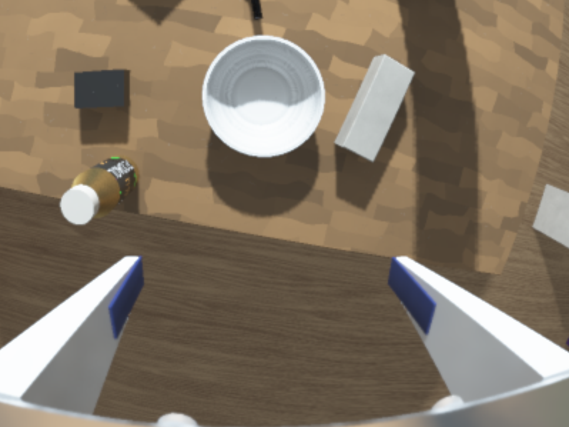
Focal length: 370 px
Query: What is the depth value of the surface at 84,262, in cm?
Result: about 133.0 centimeters
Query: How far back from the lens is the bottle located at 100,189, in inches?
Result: about 11.1 inches
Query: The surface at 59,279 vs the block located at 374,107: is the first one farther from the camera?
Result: yes
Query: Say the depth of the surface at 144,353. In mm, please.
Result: about 1497 millimeters
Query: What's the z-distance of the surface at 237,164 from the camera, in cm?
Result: about 39.3 centimeters
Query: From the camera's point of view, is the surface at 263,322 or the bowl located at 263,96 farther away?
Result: the surface at 263,322
